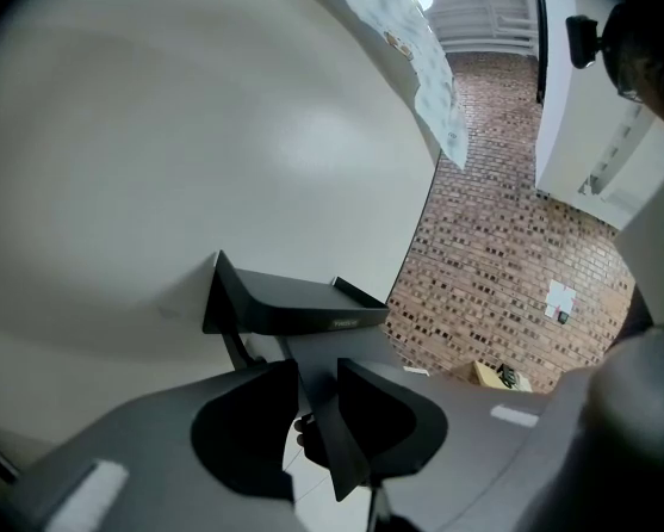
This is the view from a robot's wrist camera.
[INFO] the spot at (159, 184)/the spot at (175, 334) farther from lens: the spot at (175, 334)
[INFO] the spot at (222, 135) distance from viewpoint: 0.121 metres
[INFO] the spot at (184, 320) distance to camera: 0.146 metres
